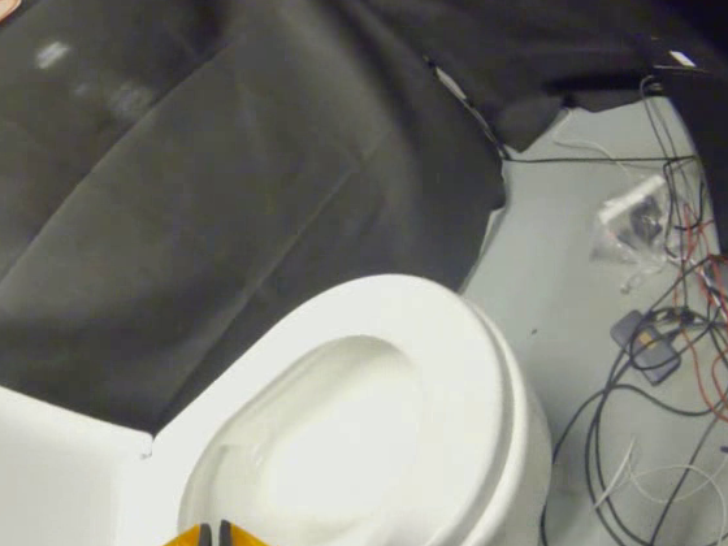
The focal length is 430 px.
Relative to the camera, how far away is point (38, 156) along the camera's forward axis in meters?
0.489

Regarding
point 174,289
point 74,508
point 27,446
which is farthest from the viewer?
point 174,289

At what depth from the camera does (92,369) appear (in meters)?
0.542

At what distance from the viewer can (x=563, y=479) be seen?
0.386 m

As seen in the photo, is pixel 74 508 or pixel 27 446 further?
pixel 27 446

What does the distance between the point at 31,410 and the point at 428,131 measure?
35.60 inches

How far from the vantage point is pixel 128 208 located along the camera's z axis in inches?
22.48

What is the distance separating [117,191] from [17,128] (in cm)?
21.4

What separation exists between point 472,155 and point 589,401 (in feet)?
2.250

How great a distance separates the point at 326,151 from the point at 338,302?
1.702 ft

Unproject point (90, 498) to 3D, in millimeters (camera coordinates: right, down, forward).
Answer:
(-263, 254, 300)

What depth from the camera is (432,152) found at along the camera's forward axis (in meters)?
0.880

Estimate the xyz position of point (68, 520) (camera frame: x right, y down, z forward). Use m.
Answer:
(-0.262, 0.258, 0.256)

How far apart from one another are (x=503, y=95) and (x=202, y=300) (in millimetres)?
999

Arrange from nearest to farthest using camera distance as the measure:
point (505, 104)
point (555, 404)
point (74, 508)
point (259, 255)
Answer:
point (74, 508) < point (555, 404) < point (259, 255) < point (505, 104)

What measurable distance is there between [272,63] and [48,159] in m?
0.434

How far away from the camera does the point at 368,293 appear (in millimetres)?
302

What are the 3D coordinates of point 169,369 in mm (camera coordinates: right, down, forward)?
(-308, 174, 612)

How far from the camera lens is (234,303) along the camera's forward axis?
669mm

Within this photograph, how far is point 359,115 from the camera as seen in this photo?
2.580 ft

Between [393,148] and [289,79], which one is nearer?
[289,79]

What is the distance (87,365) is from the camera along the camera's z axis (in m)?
0.538
